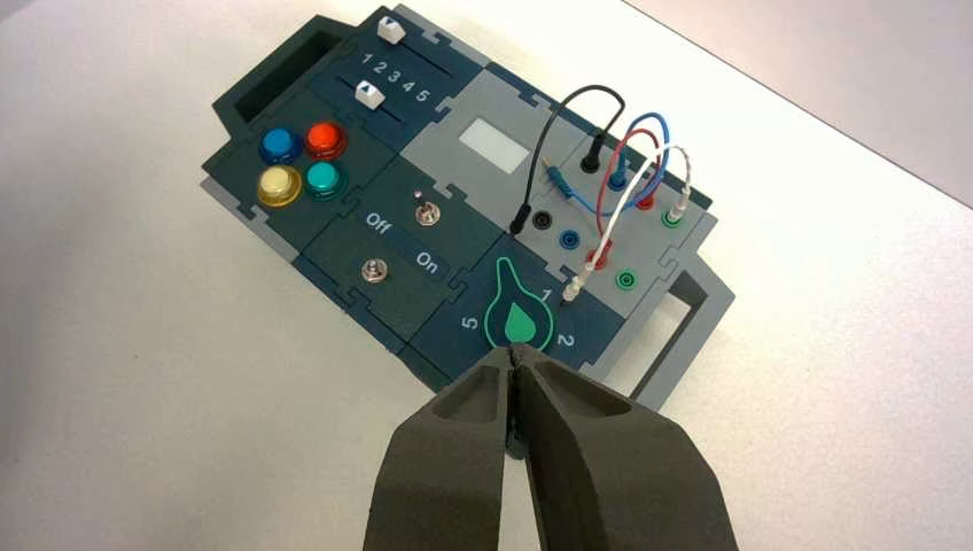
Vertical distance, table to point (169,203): 0 mm
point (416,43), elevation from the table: 87 mm
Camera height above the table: 390 mm
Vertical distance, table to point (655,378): 86 mm
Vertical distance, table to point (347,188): 86 mm
